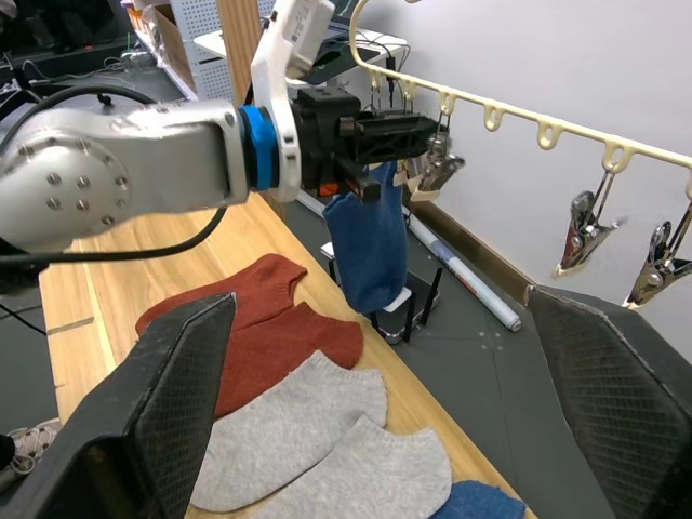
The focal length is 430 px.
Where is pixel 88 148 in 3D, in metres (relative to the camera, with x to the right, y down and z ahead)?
(-0.121, -0.051, 0.196)

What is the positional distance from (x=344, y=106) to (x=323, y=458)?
28.3 centimetres

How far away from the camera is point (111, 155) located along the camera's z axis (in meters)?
0.203

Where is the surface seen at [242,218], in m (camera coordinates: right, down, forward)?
(-0.143, -0.052, 0.581)

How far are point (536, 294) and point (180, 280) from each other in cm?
46.9

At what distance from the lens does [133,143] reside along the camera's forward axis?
20.7cm

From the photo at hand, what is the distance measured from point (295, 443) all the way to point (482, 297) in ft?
3.144

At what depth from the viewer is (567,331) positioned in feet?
0.286

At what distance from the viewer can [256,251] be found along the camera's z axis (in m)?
0.540

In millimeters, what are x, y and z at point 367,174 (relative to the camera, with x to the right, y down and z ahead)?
(12, -51, 264)

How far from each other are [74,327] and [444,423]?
0.397 meters

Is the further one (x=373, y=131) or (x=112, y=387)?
(x=373, y=131)

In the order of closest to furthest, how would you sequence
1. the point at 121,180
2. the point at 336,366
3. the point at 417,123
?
the point at 121,180 → the point at 417,123 → the point at 336,366

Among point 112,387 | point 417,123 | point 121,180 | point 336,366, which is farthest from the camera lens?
point 336,366

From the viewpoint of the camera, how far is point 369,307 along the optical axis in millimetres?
481

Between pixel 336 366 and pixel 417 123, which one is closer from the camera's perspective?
pixel 417 123

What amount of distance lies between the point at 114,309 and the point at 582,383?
0.496 meters

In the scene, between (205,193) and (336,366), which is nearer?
(205,193)

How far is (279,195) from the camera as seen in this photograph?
267 mm

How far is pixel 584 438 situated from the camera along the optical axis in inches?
3.17

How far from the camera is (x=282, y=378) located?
0.422 metres

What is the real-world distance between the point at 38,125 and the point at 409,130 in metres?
0.205

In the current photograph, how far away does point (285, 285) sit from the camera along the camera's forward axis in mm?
513
